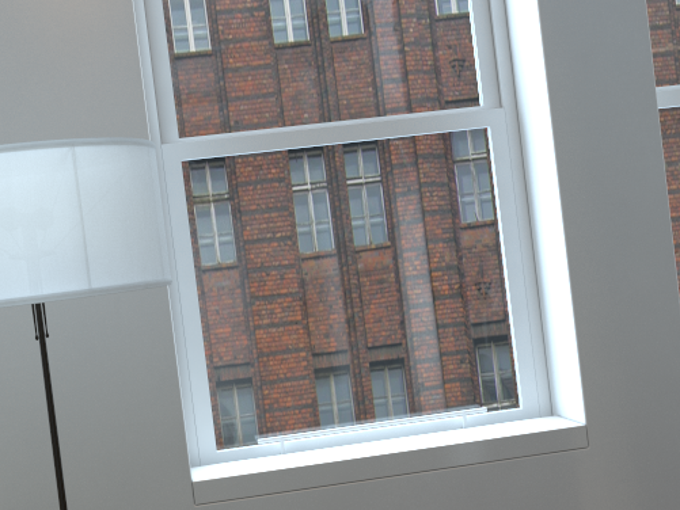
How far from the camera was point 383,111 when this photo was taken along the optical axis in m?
4.53

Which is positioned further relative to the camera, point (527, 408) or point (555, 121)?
point (527, 408)

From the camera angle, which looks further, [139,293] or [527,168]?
[527,168]

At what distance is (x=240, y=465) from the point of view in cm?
421

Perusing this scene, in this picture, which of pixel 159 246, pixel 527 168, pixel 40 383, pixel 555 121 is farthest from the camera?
pixel 527 168

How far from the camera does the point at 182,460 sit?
13.1 feet

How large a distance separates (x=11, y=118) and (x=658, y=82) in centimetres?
246

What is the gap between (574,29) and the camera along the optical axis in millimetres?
4277

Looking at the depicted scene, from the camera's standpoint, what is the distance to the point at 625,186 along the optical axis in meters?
4.30

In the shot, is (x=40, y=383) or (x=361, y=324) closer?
(x=40, y=383)

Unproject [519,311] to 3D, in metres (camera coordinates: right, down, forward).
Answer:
(0.67, 0.21, 4.57)

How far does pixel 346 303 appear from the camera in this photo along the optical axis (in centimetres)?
446

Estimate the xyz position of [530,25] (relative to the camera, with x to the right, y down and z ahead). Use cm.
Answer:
(67, -82, 435)

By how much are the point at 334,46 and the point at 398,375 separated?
4.08 feet

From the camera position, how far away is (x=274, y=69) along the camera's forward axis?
4.46 metres

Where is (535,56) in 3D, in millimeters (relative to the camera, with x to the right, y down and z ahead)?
(691, -705, 4330)

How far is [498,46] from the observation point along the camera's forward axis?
4568 millimetres

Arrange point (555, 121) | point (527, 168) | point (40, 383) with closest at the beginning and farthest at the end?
point (40, 383) → point (555, 121) → point (527, 168)

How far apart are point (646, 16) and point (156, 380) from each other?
2135 millimetres

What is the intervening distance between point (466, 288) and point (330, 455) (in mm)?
830

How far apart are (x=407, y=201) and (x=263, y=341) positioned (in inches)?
29.4

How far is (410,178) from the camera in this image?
4.51 meters

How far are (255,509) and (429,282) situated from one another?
108 centimetres
